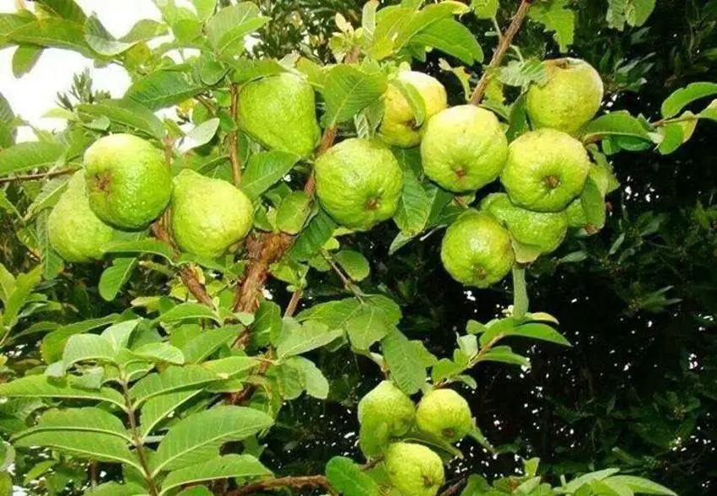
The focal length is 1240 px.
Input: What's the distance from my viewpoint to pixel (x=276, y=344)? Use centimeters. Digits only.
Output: 114.4
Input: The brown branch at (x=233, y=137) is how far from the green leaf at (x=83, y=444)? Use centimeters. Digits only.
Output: 30.8
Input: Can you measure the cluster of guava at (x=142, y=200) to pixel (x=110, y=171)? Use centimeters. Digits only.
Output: 3.6
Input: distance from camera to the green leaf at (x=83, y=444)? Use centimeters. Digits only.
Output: 98.5
